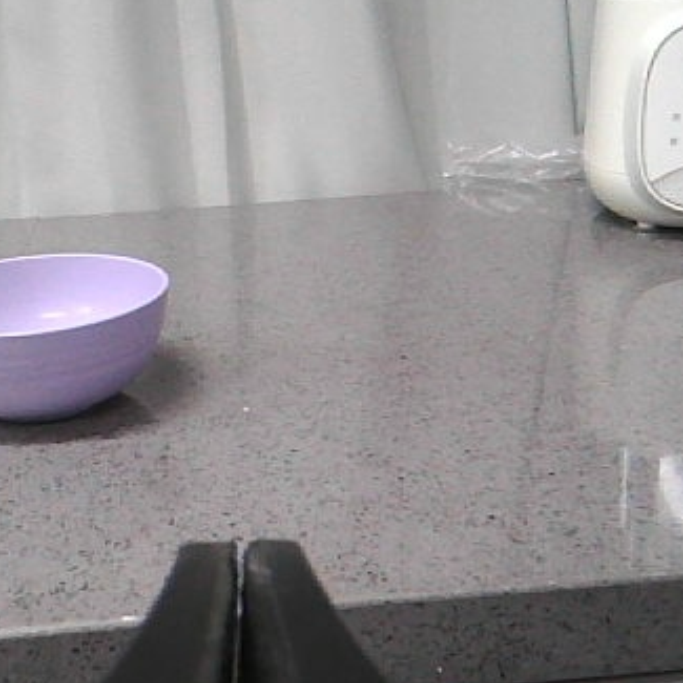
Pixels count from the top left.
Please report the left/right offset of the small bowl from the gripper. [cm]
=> Estimate: 8.1 centimetres left.
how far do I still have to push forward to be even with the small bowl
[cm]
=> Something like 31.6 centimetres.
